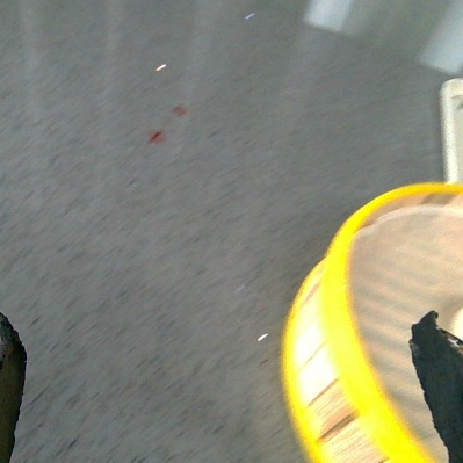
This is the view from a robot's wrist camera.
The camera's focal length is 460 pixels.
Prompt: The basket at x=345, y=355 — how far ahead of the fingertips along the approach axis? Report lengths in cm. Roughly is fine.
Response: 7 centimetres

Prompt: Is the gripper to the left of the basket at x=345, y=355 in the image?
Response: yep

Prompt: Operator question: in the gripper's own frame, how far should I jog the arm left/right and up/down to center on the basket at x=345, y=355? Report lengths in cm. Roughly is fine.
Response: right 6 centimetres; down 7 centimetres

